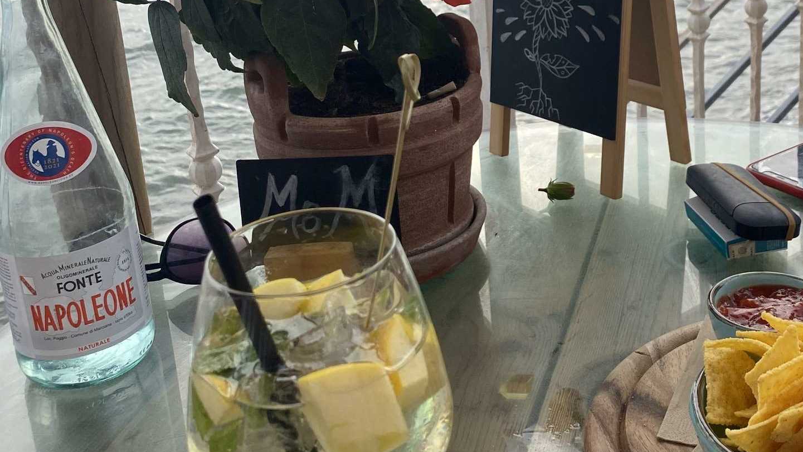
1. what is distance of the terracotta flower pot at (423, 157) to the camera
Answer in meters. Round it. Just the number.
0.94
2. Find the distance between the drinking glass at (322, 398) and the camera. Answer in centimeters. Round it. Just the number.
56
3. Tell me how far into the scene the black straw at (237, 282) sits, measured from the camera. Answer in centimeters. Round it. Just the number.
58
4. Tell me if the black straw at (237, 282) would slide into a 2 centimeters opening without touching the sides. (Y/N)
Y
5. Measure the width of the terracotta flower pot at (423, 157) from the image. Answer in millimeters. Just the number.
177
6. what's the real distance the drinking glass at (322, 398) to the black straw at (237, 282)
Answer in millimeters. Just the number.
61
